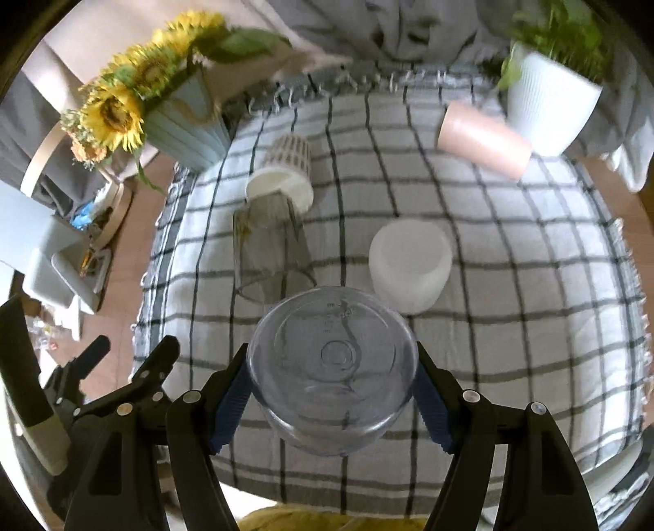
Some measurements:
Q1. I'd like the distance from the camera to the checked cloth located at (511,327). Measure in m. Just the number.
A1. 0.183

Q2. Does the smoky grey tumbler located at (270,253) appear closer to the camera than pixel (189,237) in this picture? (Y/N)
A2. Y

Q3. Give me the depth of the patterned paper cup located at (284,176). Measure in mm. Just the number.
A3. 222

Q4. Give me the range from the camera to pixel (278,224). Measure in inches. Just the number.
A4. 8.4

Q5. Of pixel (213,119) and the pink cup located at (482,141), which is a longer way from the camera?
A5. pixel (213,119)

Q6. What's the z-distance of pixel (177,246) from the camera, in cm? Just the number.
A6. 30.6

